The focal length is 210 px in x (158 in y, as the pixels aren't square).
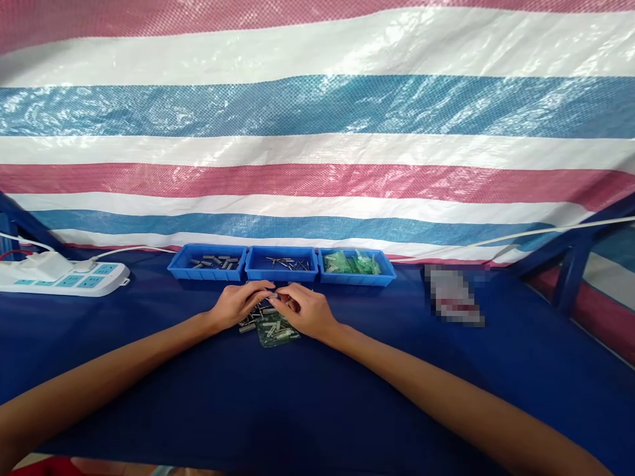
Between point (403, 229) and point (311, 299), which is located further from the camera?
point (403, 229)

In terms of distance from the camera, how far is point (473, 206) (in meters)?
0.424

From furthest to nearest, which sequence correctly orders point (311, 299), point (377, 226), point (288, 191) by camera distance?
point (377, 226), point (288, 191), point (311, 299)

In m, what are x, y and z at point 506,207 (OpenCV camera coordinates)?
(0.333, -0.073, 0.443)

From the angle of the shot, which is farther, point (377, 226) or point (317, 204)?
point (377, 226)

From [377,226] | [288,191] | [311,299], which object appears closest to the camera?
[311,299]

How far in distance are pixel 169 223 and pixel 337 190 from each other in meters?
0.352

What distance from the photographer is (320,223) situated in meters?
0.432

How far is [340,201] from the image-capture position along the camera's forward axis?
39.7cm

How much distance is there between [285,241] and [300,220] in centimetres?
7.7

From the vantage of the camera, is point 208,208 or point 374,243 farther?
point 374,243

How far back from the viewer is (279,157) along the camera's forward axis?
31.1 centimetres

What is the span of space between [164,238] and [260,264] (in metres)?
0.242

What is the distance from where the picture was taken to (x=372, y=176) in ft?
1.205

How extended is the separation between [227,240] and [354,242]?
0.288 meters

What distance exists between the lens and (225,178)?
325 millimetres

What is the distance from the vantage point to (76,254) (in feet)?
1.450

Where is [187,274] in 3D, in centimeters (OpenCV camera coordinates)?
(-26.6, 10.0, 38.4)

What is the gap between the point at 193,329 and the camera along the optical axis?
28.2 centimetres

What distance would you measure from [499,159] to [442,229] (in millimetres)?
169

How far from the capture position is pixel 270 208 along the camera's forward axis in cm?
38.9

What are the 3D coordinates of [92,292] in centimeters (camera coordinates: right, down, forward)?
(-42.2, 13.7, 31.9)

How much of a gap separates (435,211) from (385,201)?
9.8cm
